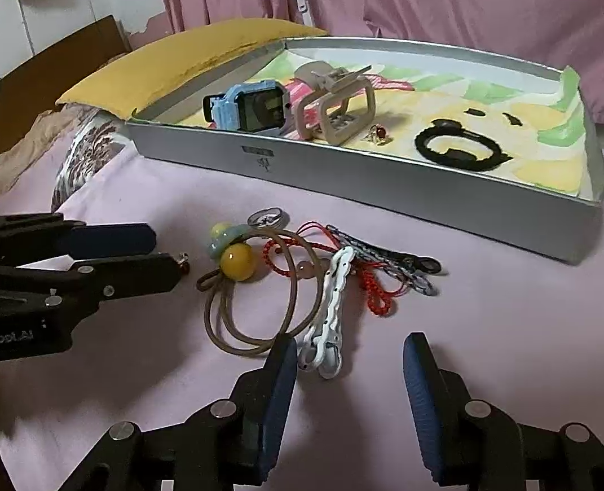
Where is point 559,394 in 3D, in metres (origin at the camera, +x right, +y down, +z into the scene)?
(0.097, 0.058, 0.097)

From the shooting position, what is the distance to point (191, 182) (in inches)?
9.53

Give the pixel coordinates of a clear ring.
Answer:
[267,216]

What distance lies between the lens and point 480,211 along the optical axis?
14.4 centimetres

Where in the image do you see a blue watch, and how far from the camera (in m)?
(254, 106), 0.233 m

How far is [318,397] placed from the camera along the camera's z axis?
12.1cm

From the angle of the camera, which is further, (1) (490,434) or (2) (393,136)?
(2) (393,136)

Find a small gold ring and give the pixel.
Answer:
(377, 134)

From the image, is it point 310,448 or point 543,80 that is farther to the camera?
point 543,80

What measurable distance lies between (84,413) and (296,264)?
0.132 m

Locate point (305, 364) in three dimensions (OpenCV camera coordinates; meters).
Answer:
(0.001, 0.046, 0.129)

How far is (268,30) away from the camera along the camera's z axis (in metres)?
0.737

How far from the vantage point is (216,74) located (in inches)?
13.59

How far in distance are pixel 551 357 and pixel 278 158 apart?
0.171 metres

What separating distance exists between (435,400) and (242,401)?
0.049 meters

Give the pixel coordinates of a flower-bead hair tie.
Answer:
(236, 255)

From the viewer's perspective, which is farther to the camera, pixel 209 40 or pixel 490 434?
pixel 209 40

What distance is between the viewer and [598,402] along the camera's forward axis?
8.8 centimetres

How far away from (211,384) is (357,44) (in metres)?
0.384

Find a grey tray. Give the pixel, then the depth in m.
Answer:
(399, 174), 0.154 m

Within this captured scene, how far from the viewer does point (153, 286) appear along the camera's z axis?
0.498 feet

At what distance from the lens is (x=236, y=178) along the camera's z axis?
231 mm

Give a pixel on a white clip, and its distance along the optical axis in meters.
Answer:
[330, 320], 0.130 meters
